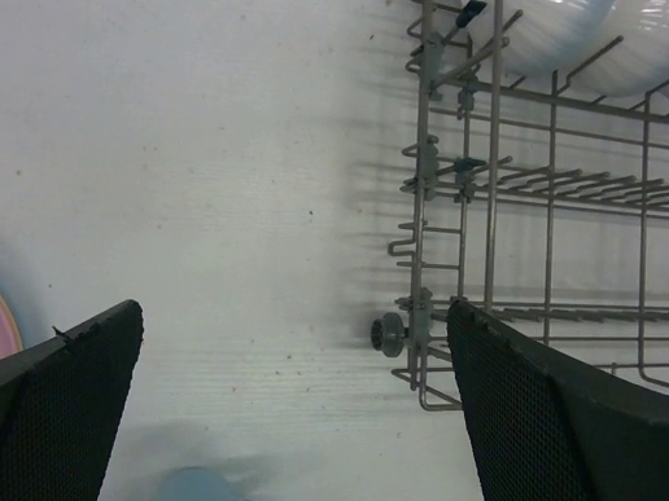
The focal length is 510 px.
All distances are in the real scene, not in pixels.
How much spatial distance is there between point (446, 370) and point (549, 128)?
24.2cm

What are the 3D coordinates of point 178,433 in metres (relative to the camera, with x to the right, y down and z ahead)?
(-0.120, 0.140, 0.381)

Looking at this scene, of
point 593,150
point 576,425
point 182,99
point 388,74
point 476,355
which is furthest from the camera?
point 593,150

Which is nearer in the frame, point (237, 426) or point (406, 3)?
point (237, 426)

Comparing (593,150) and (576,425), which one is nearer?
(576,425)

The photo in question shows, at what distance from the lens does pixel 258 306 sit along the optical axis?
40.2 cm

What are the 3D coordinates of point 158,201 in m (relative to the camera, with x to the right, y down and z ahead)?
(-0.133, -0.037, 0.377)

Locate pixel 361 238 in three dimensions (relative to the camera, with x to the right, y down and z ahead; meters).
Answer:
(0.022, -0.010, 0.430)

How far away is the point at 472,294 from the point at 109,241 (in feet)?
1.019

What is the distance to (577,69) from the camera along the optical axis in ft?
1.306

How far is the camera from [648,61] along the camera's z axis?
0.373 m

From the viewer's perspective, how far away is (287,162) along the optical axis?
40.9cm

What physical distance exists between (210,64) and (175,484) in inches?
12.41

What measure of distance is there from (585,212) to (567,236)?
1.27 inches

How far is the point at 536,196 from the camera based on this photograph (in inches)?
18.60

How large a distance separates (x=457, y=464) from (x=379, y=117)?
1.049ft

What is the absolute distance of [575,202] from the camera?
50.1 centimetres

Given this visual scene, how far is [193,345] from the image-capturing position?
0.385 meters

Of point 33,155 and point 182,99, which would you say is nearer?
point 33,155

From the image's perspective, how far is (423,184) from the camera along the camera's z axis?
357 millimetres

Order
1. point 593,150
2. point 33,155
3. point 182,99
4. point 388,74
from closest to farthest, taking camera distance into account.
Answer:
point 33,155 → point 182,99 → point 388,74 → point 593,150

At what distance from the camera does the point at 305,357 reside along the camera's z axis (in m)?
0.415

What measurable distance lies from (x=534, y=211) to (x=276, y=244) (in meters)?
0.251
